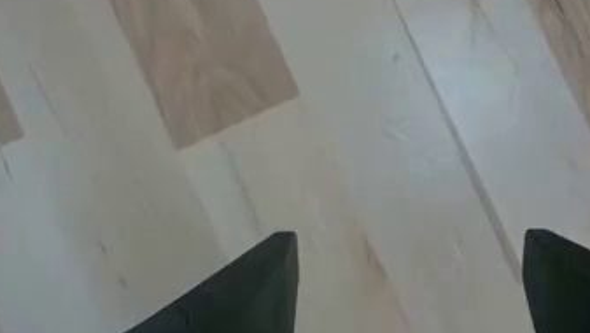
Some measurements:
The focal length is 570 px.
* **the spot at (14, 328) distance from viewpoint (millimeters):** 196
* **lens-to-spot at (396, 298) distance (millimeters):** 190
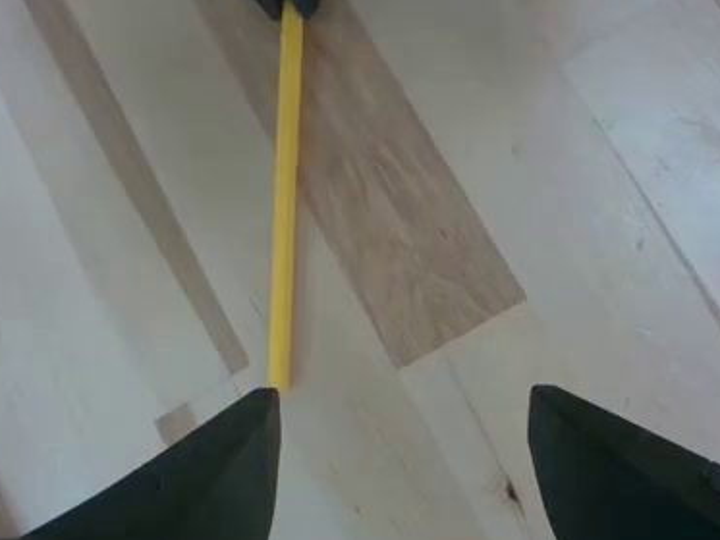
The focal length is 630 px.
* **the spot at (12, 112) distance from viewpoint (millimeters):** 244
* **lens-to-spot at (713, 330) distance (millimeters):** 176
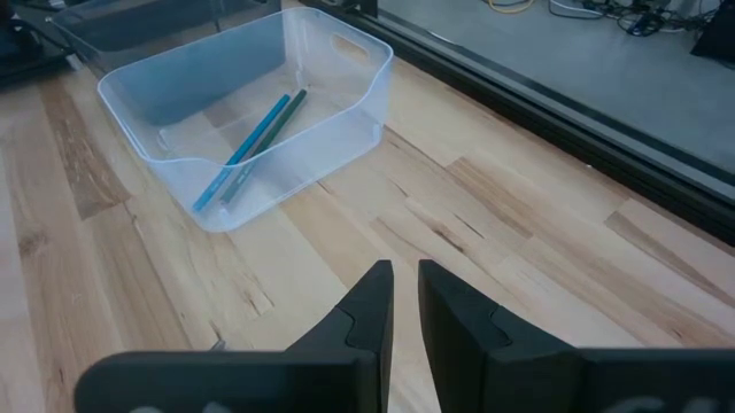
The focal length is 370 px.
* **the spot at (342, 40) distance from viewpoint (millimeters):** 361
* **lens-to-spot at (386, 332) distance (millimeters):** 74
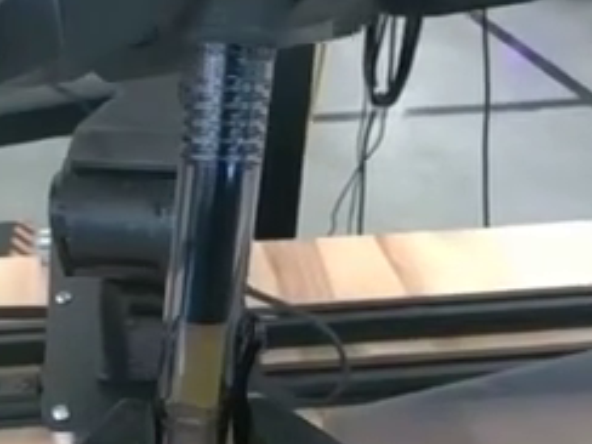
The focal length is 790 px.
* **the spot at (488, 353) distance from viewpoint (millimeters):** 507
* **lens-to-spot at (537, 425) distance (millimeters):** 408
